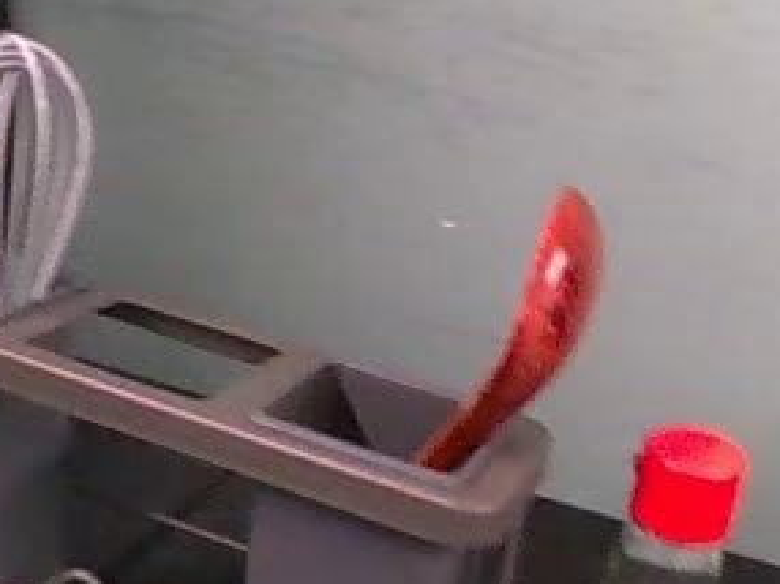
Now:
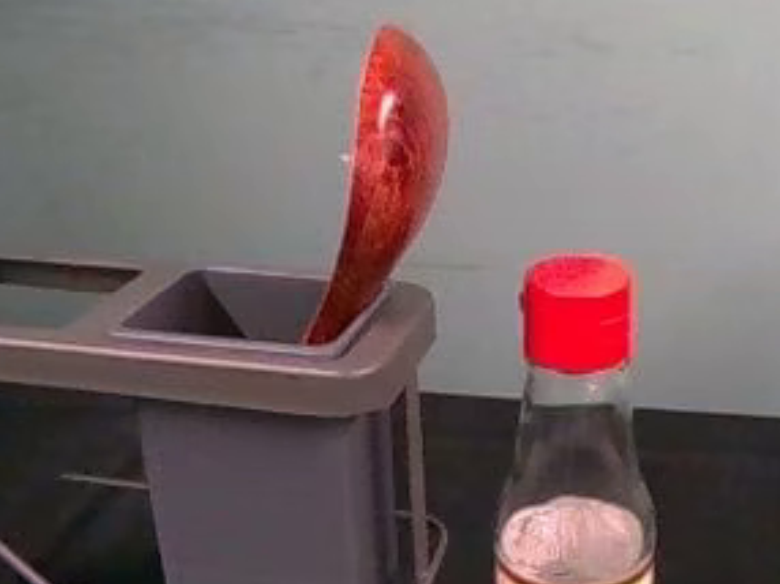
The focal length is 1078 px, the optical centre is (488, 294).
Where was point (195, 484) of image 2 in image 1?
[293, 570]
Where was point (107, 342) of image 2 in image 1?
[245, 425]
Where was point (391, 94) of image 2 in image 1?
[562, 256]
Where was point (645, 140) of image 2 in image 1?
[742, 268]
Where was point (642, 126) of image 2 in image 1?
[742, 255]
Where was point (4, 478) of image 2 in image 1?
[78, 484]
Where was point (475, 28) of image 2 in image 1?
[600, 129]
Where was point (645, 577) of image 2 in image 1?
out of view
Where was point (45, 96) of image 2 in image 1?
[176, 109]
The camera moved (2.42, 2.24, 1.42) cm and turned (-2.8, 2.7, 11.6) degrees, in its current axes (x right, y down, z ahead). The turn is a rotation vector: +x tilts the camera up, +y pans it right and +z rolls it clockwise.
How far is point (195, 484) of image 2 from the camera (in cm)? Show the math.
Same point in image 1: (293, 570)
Lens distortion: small
With the camera's turn undone = (293, 570) rotated by (2.8, -2.7, -11.6) degrees = (297, 555)
Disparity in x = 297 - 195 = 102 px
Pixels from centre = 297 - 488 = -191 px
Depth = (focal length * move right - pixels from centre * move ahead) / disparity = (1078 * 2.42 - (-191) * 1.42) / 102 = (2608.76 - (-271.22)) / 102 = 2879.98 / 102 = 28.2 cm
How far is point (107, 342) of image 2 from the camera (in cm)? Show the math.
Same point in image 1: (245, 425)
Lens distortion: small
With the camera's turn undone = (245, 425) rotated by (2.8, -2.7, -11.6) degrees = (219, 425)
Disparity in x = 219 - 107 = 112 px
Pixels from centre = 219 - 488 = -269 px
Depth = (focal length * move right - pixels from centre * move ahead) / disparity = (1078 * 2.42 - (-269) * 1.42) / 112 = (2608.76 - (-381.98)) / 112 = 2990.74 / 112 = 26.7 cm
